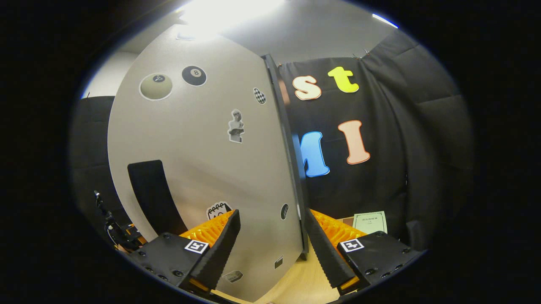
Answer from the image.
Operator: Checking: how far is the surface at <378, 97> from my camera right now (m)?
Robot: around 0.644 metres
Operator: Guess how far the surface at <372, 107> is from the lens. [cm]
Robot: around 70.3 centimetres
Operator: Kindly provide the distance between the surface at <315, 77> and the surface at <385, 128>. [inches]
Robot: around 26.3 inches
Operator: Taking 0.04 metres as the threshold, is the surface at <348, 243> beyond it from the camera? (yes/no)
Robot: yes
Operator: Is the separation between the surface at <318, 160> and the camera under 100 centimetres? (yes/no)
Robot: yes
